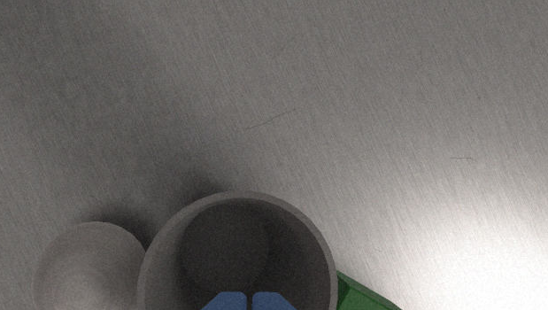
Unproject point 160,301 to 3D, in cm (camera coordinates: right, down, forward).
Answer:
(-5.0, 6.5, 20.0)

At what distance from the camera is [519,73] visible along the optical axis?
0.982ft

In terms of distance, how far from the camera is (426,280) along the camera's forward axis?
0.289 metres

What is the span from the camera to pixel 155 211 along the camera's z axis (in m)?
0.259

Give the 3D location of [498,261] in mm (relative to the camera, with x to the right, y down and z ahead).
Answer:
(141, 67, 298)

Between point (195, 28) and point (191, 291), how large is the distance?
0.149 meters

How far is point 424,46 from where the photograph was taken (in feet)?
0.943

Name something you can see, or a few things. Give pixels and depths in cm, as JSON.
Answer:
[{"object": "cup", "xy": [235, 262], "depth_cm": 26.4}, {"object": "ball", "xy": [88, 281], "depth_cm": 20.0}]

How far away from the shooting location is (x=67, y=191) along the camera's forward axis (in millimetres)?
250

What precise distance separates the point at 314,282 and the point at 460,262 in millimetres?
132

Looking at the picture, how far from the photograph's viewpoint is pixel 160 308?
0.646 feet

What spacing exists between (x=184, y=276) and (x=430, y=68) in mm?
195

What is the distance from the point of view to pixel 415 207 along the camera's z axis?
11.32 inches

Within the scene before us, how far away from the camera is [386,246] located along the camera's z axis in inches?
11.20
